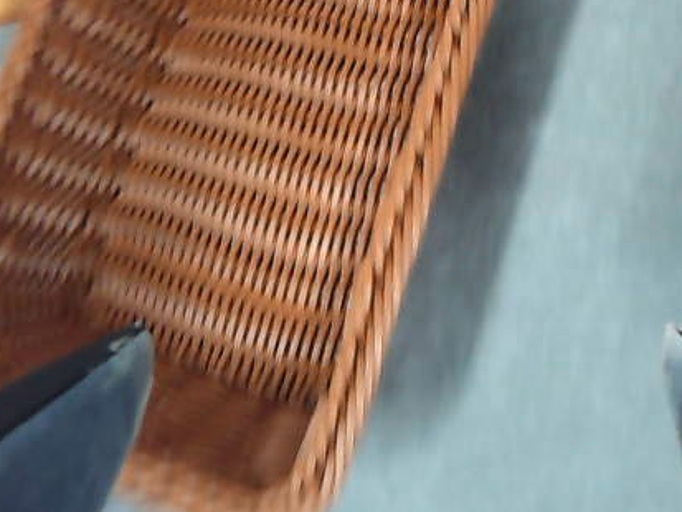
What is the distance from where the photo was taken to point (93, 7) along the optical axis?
0.315 meters

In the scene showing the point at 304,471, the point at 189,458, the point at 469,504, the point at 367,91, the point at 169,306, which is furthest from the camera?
the point at 169,306

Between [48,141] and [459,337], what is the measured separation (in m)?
0.186

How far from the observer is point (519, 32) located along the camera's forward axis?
298mm

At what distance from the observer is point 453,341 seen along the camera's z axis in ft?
0.968

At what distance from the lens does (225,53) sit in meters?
0.336

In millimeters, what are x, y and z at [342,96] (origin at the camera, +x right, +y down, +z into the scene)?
(0, -67, 312)

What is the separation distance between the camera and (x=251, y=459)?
26.1 cm

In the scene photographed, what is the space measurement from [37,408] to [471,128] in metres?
0.231

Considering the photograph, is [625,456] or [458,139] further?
[458,139]

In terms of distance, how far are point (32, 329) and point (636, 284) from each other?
0.806ft

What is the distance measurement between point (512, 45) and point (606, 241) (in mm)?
90

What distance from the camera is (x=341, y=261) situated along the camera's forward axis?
0.304 m

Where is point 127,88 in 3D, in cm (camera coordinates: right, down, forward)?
(-9.3, -7.4, 33.7)

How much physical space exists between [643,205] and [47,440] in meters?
0.232

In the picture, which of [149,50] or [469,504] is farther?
[149,50]

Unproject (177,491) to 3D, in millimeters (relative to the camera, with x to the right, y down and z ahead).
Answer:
(-50, 73, 246)

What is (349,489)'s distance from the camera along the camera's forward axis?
305 millimetres

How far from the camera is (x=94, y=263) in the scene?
0.348m

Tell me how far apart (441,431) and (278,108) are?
0.151 meters

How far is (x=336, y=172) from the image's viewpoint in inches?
12.15

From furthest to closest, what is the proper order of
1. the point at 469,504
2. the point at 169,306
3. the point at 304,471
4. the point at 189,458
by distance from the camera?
the point at 169,306, the point at 469,504, the point at 189,458, the point at 304,471
